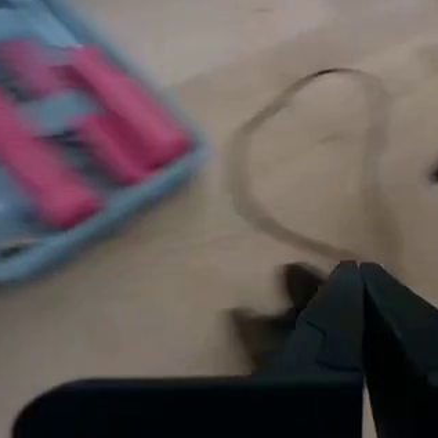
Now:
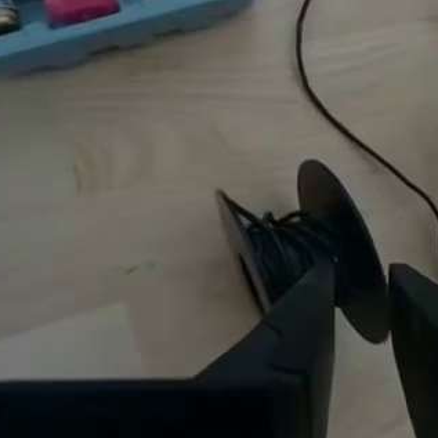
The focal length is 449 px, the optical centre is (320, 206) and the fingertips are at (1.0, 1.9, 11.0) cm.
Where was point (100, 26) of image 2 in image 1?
[97, 221]
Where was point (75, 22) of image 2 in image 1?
[75, 225]
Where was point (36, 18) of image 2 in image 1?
[45, 231]
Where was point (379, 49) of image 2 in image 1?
[300, 172]
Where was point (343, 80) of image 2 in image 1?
[284, 201]
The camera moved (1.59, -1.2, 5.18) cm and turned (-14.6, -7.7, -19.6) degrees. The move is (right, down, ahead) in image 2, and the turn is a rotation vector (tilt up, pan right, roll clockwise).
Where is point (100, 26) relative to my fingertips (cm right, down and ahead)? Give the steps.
Match in image 1: (97, 221)
Lens distortion: small
With the camera's turn undone = (97, 221) rotated by (14.6, 7.7, 19.6) degrees = (186, 44)
Shift in x = 186 - 100 = 86 px
Pixels from centre = 186 - 320 = -134 px
Depth = (focal length × move right - pixels from centre × move ahead) / shift = (449 × 1.59 - (-134) × 5.18) / 86 = (713.91 - (-694.12)) / 86 = 1408.03 / 86 = 16.4 cm
Right of the camera = (x - centre x) × depth / focal length = (100 - 320) × 16.4 / 449 = -8.0 cm
Down from the camera = (y - centre y) × depth / focal length = (26 - 206) × 16.4 / 449 = -6.6 cm
Offset = (right, down, depth) - fingertips = (-8.0, -6.6, 16.4) - (1.0, 1.9, 11.0) = (-9.0, -8.5, 5.4) cm
Between the fingers? no
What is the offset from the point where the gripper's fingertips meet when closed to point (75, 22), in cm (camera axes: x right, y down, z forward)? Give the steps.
Match in image 1: (75, 225)
Lens distortion: small
With the camera's turn undone = (75, 225) rotated by (14.6, 7.7, 19.6) degrees = (166, 41)
Shift in x = 166 - 75 = 91 px
Pixels from centre = 166 - 320 = -154 px
Depth = (focal length × move right - pixels from centre × move ahead) / shift = (449 × 1.59 - (-154) × 5.18) / 91 = (713.91 - (-797.72)) / 91 = 1511.63 / 91 = 16.6 cm
Right of the camera ≈ -9.2 cm
Down from the camera ≈ -6.9 cm
Offset = (right, down, depth) - fingertips = (-9.2, -6.9, 16.6) - (1.0, 1.9, 11.0) = (-10.2, -8.8, 5.6) cm
Between the fingers? no
